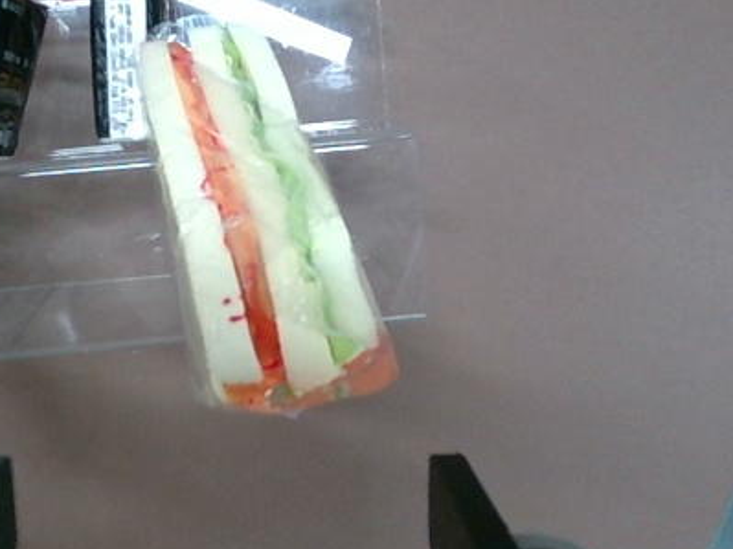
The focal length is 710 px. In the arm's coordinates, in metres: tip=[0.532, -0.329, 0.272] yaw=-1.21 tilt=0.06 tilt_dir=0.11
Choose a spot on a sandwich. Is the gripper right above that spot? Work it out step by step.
Sandwich: pixel (287, 333)
Where the gripper would land: (253, 273)
Gap right in the image ≈ 0.014 m
Gap up in the image ≈ 0.022 m, after correcting for the viewing angle (in raw pixels, the point is below the landing spot)
Image right, in the arm's axes = (cos(yaw), sin(yaw)) = (cos(-1.21), sin(-1.21)) = (0.353, -0.936)
Image up, in the arm's axes = (-sin(yaw), cos(yaw)) = (0.936, 0.353)
Move = gap right × image right + gap up × image up = 0.014 × (0.353, -0.936) + 0.022 × (0.936, 0.353) = (0.026, -0.005) m
New position = tip + move = (0.532, -0.329) + (0.026, -0.005) = (0.558, -0.334) m
Distance to move = √(0.026² + (-0.005)²) = 0.026 m
Lined up (within 0.02 m)? 0.026 ≥ 0.02, so no
